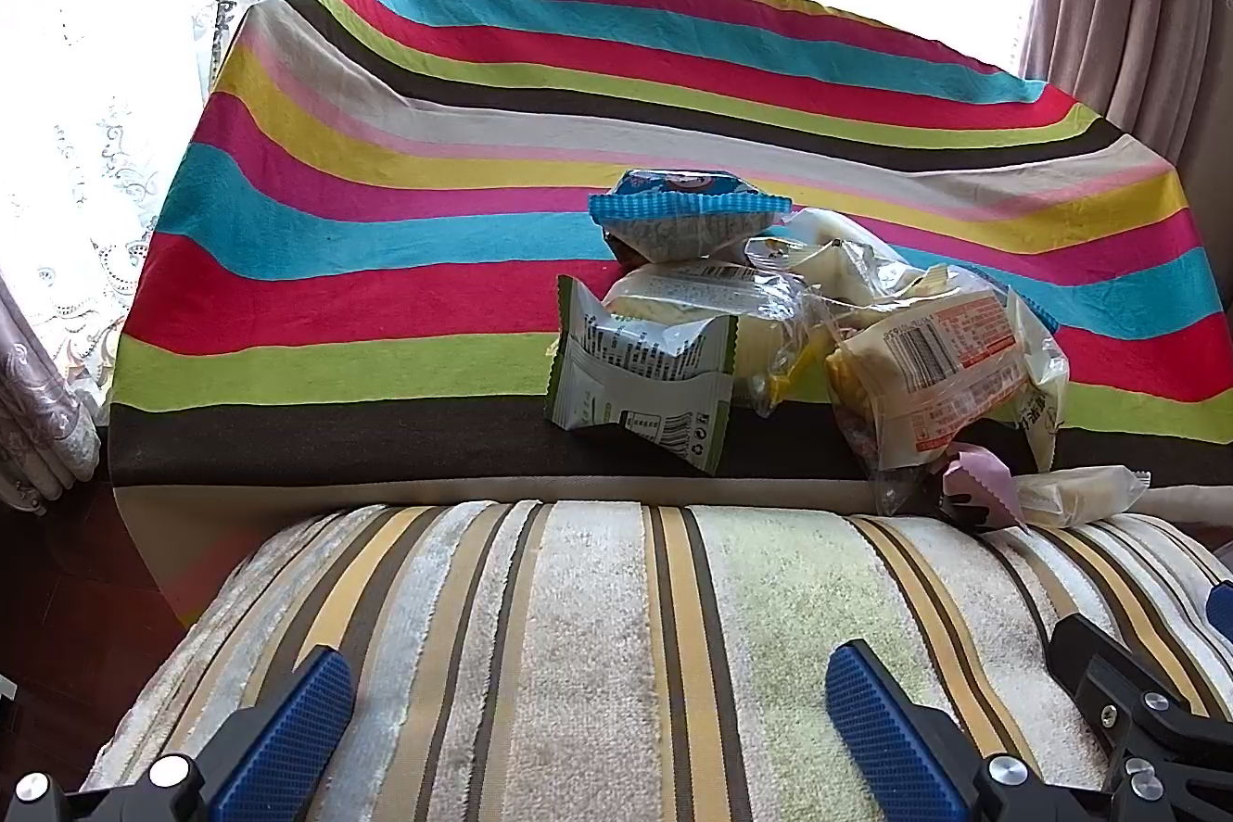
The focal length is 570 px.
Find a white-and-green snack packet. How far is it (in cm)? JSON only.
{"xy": [662, 382], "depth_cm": 18.4}
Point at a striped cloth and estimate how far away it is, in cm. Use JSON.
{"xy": [595, 821], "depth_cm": 8.5}
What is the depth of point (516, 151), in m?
0.387
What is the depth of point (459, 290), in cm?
27.8
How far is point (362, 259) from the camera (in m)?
0.301
